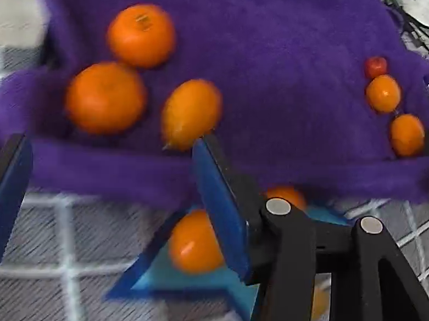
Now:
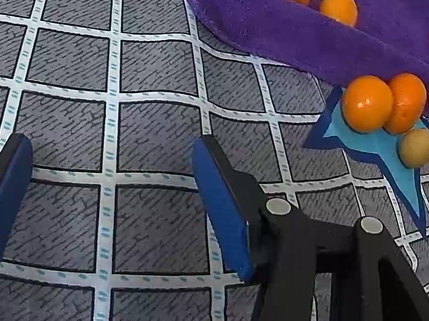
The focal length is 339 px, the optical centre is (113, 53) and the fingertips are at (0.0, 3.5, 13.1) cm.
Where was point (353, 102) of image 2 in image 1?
[177, 247]
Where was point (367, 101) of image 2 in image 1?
[190, 247]
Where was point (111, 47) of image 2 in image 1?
out of view
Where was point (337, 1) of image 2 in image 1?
[188, 97]
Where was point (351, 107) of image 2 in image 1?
[175, 252]
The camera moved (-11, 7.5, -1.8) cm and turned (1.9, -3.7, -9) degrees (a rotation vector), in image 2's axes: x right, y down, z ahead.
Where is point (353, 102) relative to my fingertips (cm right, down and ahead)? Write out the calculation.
Match in image 1: (177, 247)
Lens distortion: too large to triangulate
Depth: about 15.3 cm
Right of the camera: about 13.4 cm
Down from the camera: about 2.7 cm
Offset = (right, down, depth) - fingertips = (13.4, 2.7, 15.3) - (0.0, 3.5, 13.1) = (13.4, -0.8, 2.2) cm
Would closing now pinch that exact spot? no
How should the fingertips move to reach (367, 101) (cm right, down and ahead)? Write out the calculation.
Match in image 1: (190, 247)
Lens distortion: too large to triangulate
Depth: about 14.7 cm
Right of the camera: about 14.0 cm
Down from the camera: about 2.6 cm
Offset = (right, down, depth) - fingertips = (14.0, 2.6, 14.7) - (0.0, 3.5, 13.1) = (14.0, -0.9, 1.6) cm
Would closing now pinch that exact spot? no
